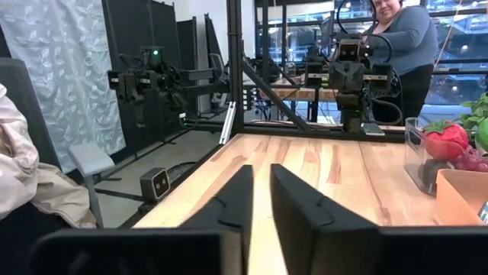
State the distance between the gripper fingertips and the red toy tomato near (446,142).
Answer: Around 17.3 inches, I'd say.
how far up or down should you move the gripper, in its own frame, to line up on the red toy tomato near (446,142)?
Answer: Shift 3.8 inches down.
